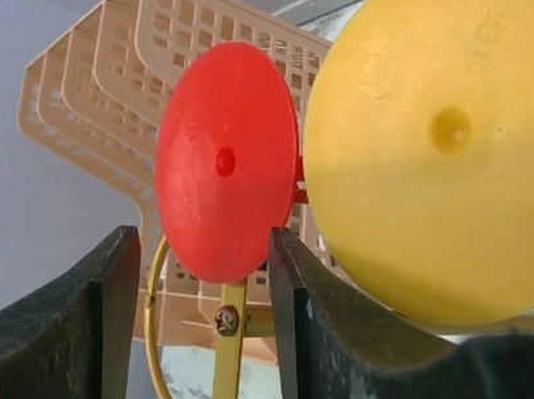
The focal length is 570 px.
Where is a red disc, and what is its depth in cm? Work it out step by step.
Location: (229, 134)
Endpoints: (227, 43), (227, 282)
Apparent size = 282 - 43 = 239 px
Physical size ~ 7.3 cm
Depth = focal length * physical size / apparent size = 570 * 7.3 / 239 = 17.4 cm
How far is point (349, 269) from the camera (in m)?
0.127
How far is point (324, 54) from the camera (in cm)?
55.0
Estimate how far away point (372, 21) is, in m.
0.130
